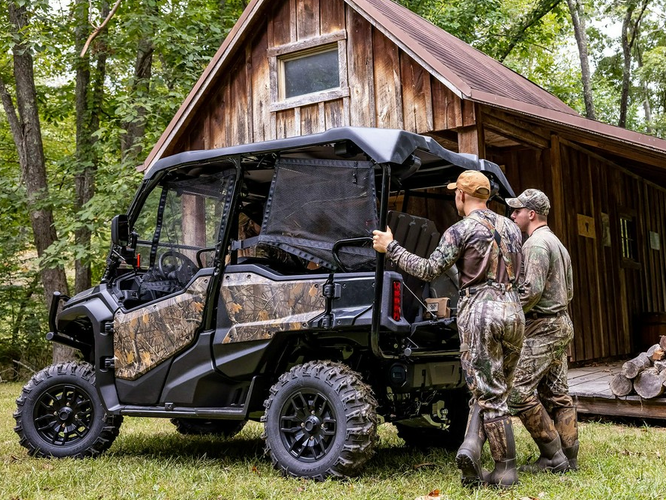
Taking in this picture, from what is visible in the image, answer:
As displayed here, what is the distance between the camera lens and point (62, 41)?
51.2 ft

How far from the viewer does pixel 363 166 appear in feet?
17.2

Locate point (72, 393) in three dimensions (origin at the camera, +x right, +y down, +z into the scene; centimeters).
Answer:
(-221, 121, 647)

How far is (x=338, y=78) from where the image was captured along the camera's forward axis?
10805mm

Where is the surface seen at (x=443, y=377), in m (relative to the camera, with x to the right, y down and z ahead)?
(0.82, 0.94, 5.65)

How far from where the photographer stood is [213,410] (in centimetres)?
571

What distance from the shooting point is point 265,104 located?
11.4 meters

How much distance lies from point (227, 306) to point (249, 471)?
3.99 feet

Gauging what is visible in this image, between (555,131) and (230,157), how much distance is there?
6267 mm

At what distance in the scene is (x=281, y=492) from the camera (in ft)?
15.9

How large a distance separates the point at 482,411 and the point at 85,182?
42.7ft

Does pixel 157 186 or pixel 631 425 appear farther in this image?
pixel 631 425

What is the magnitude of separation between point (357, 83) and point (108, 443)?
6106 mm

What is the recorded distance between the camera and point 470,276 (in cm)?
494

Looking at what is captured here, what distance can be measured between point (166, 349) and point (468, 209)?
255 centimetres

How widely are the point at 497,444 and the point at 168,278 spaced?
3088 mm

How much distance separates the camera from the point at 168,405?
589 centimetres

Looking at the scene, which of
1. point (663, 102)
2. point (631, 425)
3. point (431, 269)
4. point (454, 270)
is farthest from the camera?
point (663, 102)

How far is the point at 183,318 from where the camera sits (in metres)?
5.82

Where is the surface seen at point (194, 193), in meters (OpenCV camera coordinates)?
(-1.13, -0.46, 6.24)

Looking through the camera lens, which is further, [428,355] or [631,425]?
[631,425]

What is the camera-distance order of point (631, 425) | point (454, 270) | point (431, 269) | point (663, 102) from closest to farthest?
point (431, 269) → point (454, 270) → point (631, 425) → point (663, 102)

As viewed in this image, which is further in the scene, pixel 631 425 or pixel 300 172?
pixel 631 425
